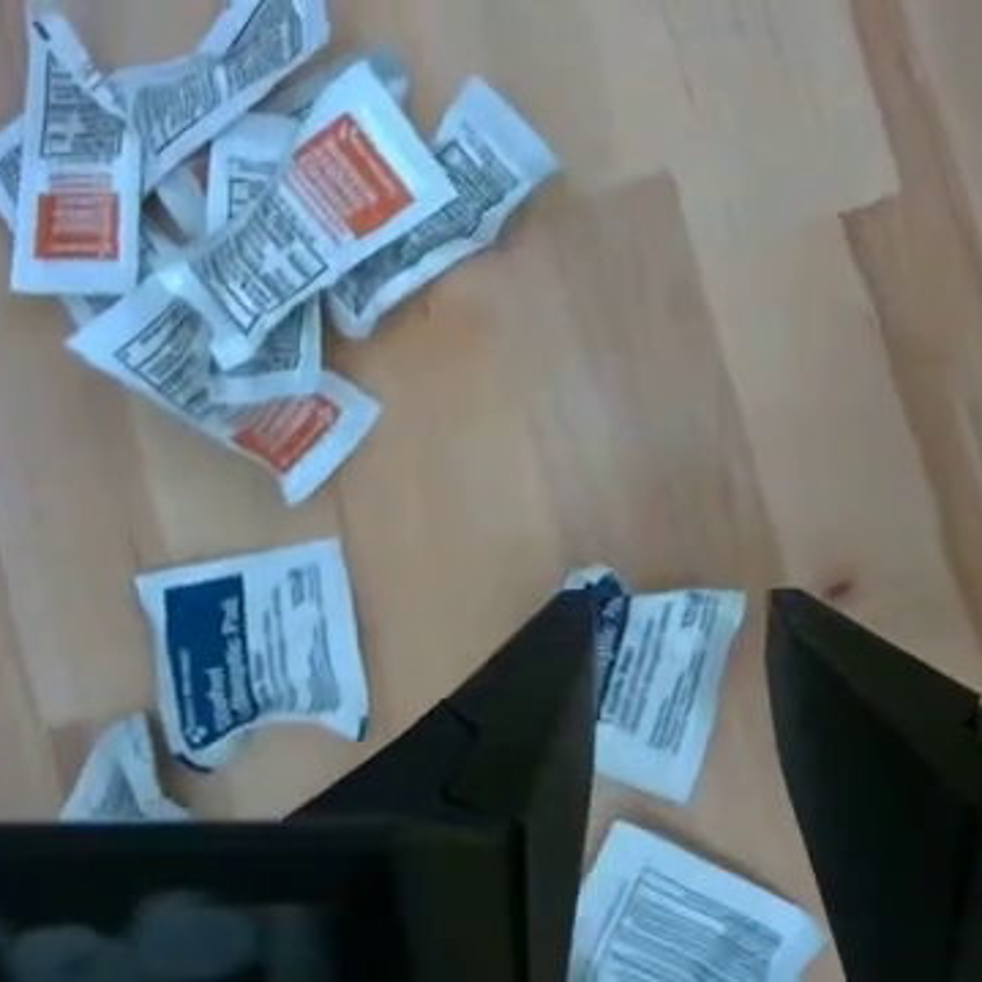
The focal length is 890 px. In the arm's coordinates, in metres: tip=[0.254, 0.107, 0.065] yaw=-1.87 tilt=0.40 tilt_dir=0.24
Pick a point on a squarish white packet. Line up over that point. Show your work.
Squarish white packet: at (361, 186)
Going straight down, the gripper lands at: (744, 566)
Offset right in the image ≈ -0.077 m
Offset up in the image ≈ 0.078 m
Image right, in the arm's axes = (cos(yaw), sin(yaw)) = (cos(-1.87), sin(-1.87)) = (-0.295, -0.956)
Image up, in the arm's axes = (-sin(yaw), cos(yaw)) = (0.956, -0.295)
Move = offset right × image right + offset up × image up = -0.077 × (-0.295, -0.956) + 0.078 × (0.956, -0.295) = (0.097, 0.051) m
Goal = tip + move = (0.254, 0.107) + (0.097, 0.051) = (0.351, 0.158) m
Length of the move = √(0.097² + 0.051²) = 0.110 m
Lined up before the move (within 0.02 m)? 0.110 ≥ 0.02, so no
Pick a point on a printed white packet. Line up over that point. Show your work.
Printed white packet: at (252, 615)
Going straight down, the gripper lands at: (744, 566)
Offset right in the image ≈ -0.107 m
Offset up in the image ≈ -0.013 m
Image right, in the arm's axes = (cos(yaw), sin(yaw)) = (cos(-1.87), sin(-1.87)) = (-0.295, -0.956)
Image up, in the arm's axes = (-sin(yaw), cos(yaw)) = (0.956, -0.295)
Move = offset right × image right + offset up × image up = -0.107 × (-0.295, -0.956) + (-0.013) × (0.956, -0.295) = (0.019, 0.106) m
Goal = tip + move = (0.254, 0.107) + (0.019, 0.106) = (0.273, 0.213) m
Length of the move = √(0.019² + 0.106²) = 0.108 m
Lined up before the move (within 0.02 m)? 0.108 ≥ 0.02, so no
